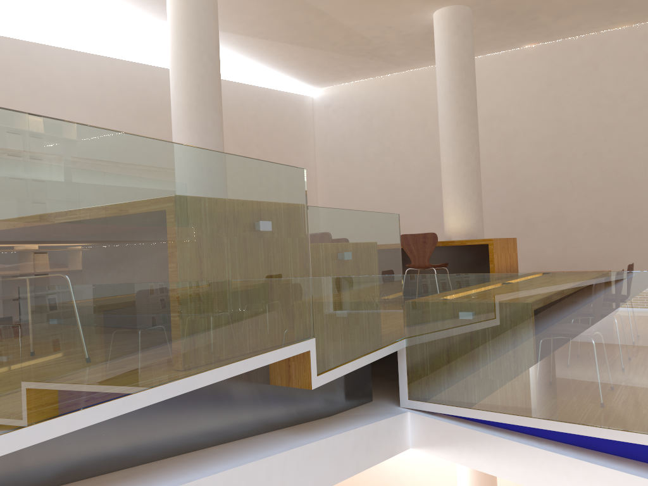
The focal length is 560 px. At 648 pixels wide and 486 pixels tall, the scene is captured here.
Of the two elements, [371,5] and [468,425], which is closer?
[468,425]

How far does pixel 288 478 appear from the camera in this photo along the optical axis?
2243 mm

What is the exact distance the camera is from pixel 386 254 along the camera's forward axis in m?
3.28

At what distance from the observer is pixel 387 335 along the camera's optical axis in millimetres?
3241

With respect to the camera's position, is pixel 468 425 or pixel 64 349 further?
pixel 468 425

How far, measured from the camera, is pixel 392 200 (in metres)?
8.48

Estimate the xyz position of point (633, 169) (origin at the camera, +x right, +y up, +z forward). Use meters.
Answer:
(3.68, 0.87, 6.68)

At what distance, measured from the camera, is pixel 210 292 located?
6.38 feet

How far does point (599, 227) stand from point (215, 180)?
6.17 metres

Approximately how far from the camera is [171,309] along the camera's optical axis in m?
1.78

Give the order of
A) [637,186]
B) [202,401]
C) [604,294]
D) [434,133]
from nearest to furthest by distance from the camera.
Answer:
[202,401], [604,294], [637,186], [434,133]

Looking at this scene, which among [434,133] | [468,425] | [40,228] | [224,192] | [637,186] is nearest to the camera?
[40,228]

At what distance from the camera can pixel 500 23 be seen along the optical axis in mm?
6589

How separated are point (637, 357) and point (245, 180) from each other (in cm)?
202

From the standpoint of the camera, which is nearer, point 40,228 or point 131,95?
point 40,228

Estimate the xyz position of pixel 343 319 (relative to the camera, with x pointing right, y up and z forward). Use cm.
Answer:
(10, -38, 278)

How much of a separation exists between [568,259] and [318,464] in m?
5.64

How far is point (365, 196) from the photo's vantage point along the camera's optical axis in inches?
344

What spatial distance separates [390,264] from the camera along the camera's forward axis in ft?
10.9

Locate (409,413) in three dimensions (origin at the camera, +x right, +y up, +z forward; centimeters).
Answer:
(52, -103, 340)

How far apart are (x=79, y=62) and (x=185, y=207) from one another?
4755mm

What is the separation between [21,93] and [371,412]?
4.40 m

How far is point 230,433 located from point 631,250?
5.98m
